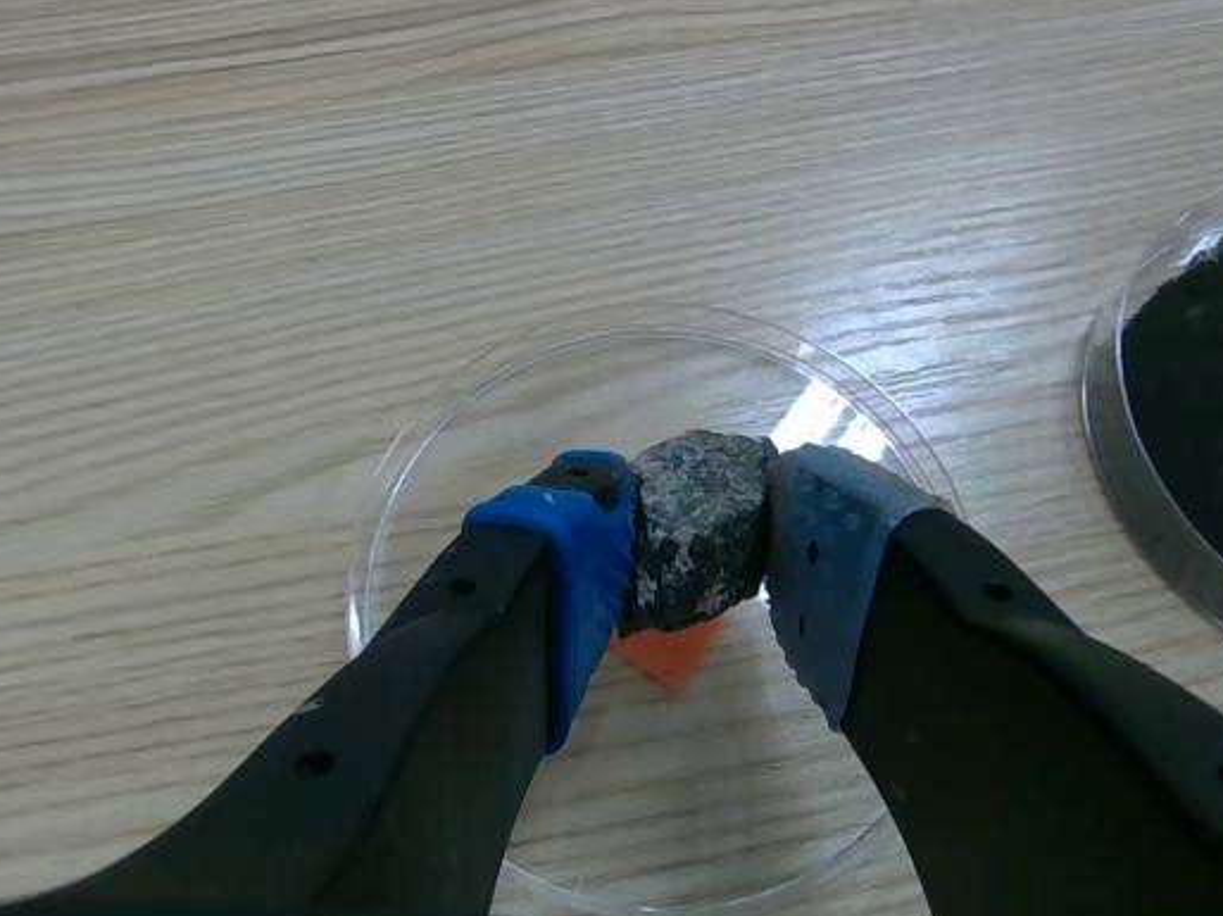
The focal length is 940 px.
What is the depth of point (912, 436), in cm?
15.1
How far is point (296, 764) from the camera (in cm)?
7.5
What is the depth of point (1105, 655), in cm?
8.6
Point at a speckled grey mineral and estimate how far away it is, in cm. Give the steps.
Position in the image: (700, 481)
Endpoints: (693, 625), (707, 432)
Apparent size = sqrt((707 - 693)^2 + (625 - 432)^2) = 194 px
True size ≈ 2.8 cm
Distance from the camera = focal length * true size / apparent size = 940 * 2.8 / 194 = 13.6 cm
